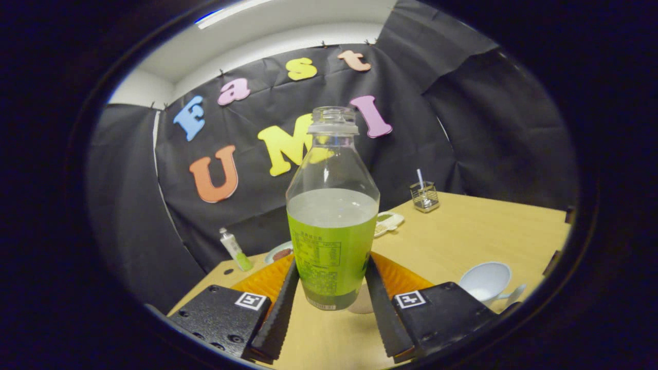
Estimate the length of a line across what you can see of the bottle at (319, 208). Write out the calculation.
Actual span ≈ 5.5 cm
Opposite edges: (287, 208), (378, 208)
Span in the image = 378 - 287 = 91 px
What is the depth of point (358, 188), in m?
0.10
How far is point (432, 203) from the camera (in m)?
0.50
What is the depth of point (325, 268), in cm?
9.7
